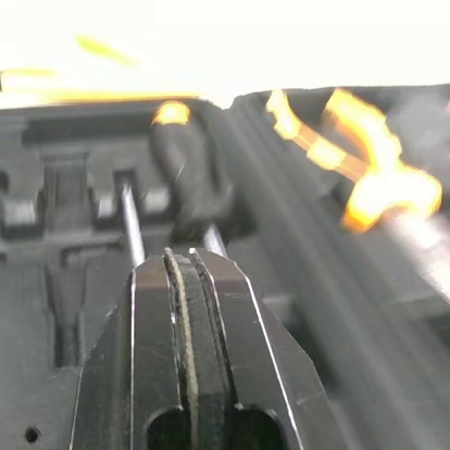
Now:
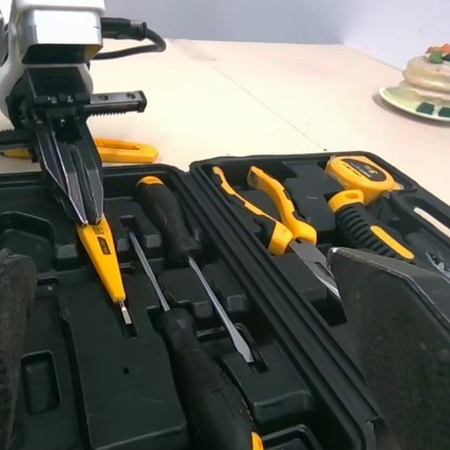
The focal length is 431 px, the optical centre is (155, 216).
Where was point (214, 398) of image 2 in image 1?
out of view
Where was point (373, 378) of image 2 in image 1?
on the gripper
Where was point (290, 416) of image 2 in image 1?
out of view
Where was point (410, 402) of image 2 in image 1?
on the gripper
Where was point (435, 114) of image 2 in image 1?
out of view
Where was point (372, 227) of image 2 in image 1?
out of view
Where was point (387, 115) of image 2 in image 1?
out of view
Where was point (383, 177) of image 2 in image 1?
out of view
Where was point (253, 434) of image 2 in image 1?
out of view
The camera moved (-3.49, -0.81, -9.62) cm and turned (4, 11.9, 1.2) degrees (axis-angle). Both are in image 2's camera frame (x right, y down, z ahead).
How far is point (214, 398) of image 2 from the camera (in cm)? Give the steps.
In image 1: out of view, so can't triangulate
Depth: about 17.4 cm
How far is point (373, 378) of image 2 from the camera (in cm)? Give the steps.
In image 1: it moves with the camera, so can't triangulate
Depth: about 8.2 cm
